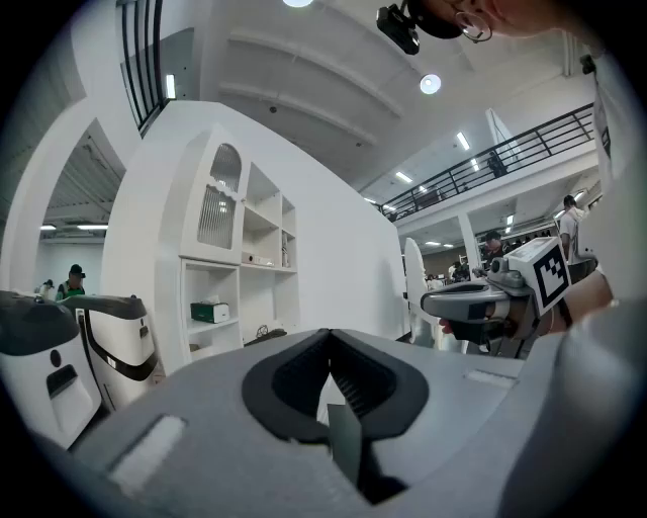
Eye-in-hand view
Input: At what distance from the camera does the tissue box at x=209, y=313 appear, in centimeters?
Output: About 49.5 centimeters from the camera.
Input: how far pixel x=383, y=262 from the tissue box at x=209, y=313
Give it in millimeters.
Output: Looks like 2190 millimeters.
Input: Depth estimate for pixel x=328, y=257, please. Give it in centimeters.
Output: 164.1 centimeters, roughly.
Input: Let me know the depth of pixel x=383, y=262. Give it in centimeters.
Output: That's 222.7 centimeters.
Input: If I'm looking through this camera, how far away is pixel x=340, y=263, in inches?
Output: About 67.8 inches.
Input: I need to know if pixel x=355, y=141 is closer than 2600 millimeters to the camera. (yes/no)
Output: No
